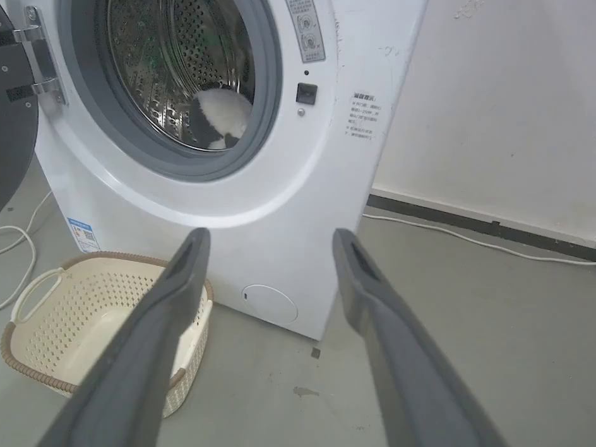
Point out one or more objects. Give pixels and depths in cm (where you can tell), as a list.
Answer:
- machine [271,216]: 45.3 cm
- white cable [34,257]
- wall [523,91]: 73.1 cm

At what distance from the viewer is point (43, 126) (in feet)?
1.568

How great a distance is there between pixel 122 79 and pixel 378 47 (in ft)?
1.440

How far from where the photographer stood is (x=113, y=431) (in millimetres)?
48

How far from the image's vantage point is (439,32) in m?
0.708

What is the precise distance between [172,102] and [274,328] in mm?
535

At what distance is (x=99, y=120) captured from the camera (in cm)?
46.3

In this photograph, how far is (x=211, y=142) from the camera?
2.095 feet

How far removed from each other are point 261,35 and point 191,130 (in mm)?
371

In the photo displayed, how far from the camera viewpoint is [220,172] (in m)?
0.455

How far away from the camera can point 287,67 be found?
0.344 meters

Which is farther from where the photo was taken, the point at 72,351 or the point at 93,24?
the point at 72,351

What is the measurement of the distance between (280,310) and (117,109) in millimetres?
461

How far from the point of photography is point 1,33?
35.3 cm

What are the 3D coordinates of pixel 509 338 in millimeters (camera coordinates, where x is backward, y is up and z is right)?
(-705, -247, 454)

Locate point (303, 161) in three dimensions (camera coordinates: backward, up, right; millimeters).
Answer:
(-404, 81, 7)

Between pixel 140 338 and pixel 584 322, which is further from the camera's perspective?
pixel 584 322

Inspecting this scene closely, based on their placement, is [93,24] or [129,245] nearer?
[93,24]
